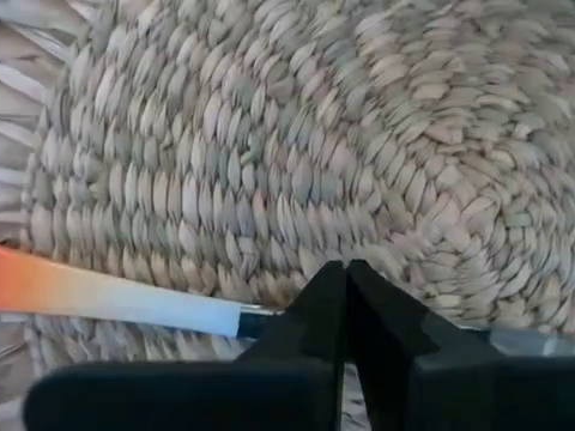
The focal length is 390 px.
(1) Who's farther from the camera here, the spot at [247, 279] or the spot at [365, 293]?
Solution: spot at [247, 279]
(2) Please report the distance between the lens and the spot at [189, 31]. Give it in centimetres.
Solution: 11.7
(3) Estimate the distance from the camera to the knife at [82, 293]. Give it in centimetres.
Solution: 10.6
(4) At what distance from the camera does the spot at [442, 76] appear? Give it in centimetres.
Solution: 11.5
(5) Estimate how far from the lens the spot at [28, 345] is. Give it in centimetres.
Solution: 11.1
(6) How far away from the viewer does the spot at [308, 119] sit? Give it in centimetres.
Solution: 11.4
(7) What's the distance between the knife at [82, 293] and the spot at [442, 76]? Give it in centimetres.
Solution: 12.0
